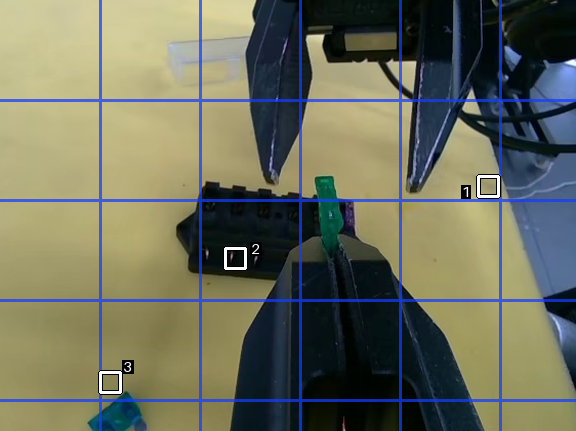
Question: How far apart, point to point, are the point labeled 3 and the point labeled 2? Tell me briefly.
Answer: Looks like 77 millimetres.

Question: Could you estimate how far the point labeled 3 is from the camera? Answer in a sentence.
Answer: The point labeled 3 sits about 165 millimetres away.

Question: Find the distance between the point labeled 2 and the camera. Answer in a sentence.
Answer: It's 203 millimetres away.

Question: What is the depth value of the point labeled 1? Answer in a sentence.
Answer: That's 295 millimetres.

